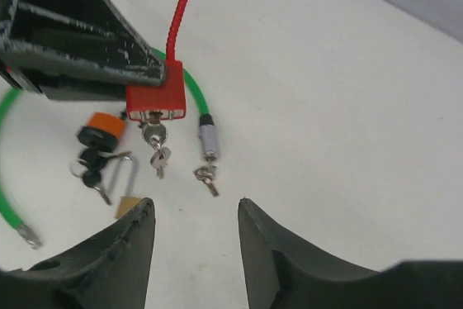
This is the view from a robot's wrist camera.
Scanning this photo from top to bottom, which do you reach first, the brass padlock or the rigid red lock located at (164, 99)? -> The rigid red lock.
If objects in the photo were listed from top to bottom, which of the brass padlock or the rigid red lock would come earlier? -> The rigid red lock.
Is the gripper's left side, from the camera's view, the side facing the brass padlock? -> Yes.
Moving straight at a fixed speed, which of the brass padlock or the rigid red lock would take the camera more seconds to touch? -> The brass padlock.
